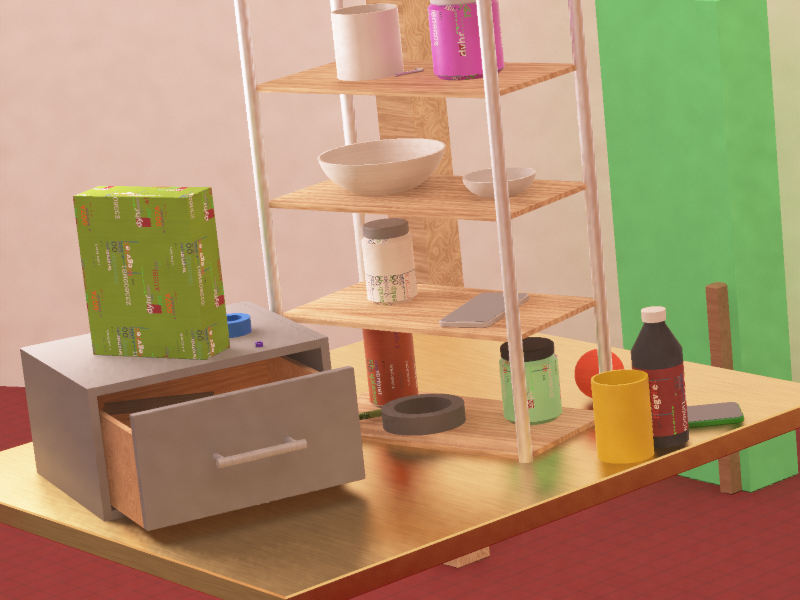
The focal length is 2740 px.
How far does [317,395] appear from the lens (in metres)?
3.29

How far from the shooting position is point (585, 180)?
11.317 feet

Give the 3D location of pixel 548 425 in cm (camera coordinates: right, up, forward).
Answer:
(18.9, -16.0, 349.8)

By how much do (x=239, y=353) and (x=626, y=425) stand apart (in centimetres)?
48.2

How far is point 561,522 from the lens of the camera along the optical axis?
5303mm

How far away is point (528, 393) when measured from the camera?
348.9cm

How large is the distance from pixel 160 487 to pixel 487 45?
0.65 meters

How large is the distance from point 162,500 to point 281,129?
3028 millimetres

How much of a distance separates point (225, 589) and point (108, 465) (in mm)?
312

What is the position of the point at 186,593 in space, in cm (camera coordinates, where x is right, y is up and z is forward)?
(-39.9, -54.8, 511.9)

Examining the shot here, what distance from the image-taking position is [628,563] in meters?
5.04

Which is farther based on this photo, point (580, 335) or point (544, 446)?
point (580, 335)

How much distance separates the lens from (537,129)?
590.7 centimetres

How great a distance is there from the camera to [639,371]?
3361 millimetres

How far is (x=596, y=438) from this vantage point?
3.36 meters

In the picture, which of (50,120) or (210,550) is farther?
(50,120)

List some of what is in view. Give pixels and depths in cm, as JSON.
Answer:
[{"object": "box", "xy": [152, 271], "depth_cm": 335.6}]

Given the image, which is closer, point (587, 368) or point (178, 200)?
point (178, 200)
